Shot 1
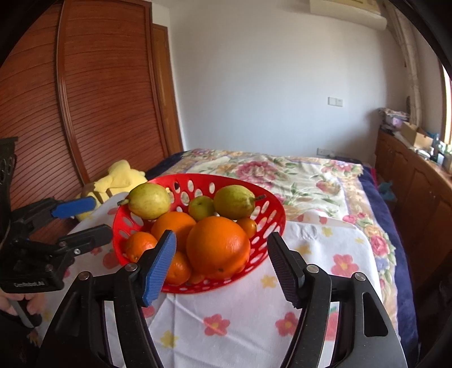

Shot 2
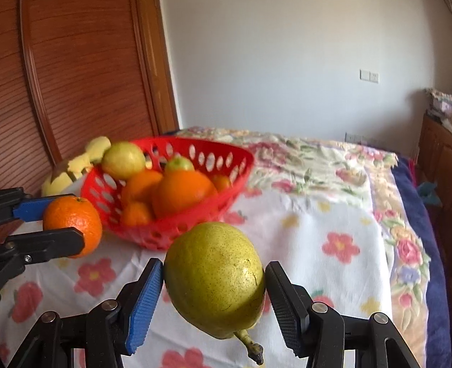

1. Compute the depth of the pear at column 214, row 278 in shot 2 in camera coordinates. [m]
around 0.09 m
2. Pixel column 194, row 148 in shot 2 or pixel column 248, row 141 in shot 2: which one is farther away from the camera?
pixel column 248, row 141 in shot 2
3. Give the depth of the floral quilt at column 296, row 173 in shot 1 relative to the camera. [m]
around 1.03 m
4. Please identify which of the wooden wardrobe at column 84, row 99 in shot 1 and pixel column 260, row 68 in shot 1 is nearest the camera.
the wooden wardrobe at column 84, row 99 in shot 1
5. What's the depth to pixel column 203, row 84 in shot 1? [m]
around 1.85 m
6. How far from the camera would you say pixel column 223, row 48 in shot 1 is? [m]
around 1.52 m
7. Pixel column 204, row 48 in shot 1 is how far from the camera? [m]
around 1.58 m
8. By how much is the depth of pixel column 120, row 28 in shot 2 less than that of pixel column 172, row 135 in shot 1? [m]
1.25 m
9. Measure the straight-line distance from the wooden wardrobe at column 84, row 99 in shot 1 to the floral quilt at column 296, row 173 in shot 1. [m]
around 1.31 m
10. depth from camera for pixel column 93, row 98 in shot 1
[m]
around 0.65 m
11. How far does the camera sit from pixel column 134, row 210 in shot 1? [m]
around 0.24 m
